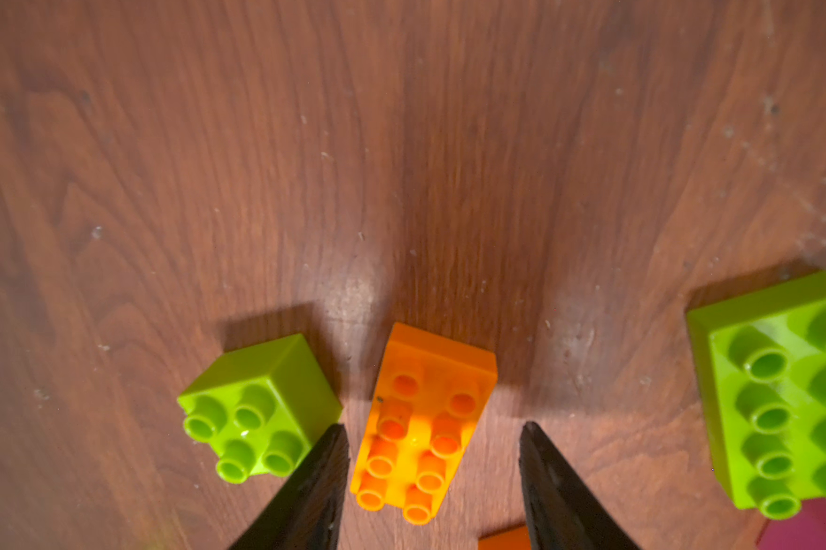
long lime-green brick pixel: column 790, row 391
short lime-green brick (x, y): column 259, row 409
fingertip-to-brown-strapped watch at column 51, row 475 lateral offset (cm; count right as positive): Brown-strapped watch not found
